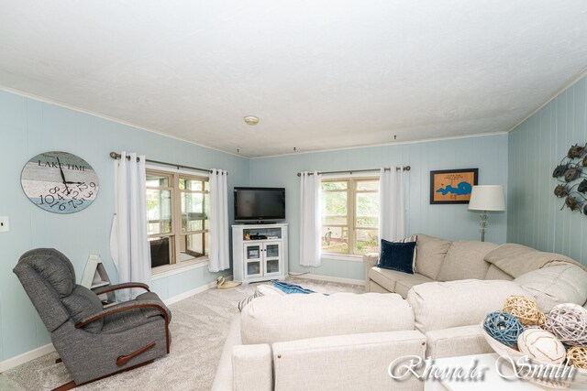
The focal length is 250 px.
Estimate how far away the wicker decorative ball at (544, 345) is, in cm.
85.7
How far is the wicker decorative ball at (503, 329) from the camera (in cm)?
94.7
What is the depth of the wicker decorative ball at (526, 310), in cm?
100.4
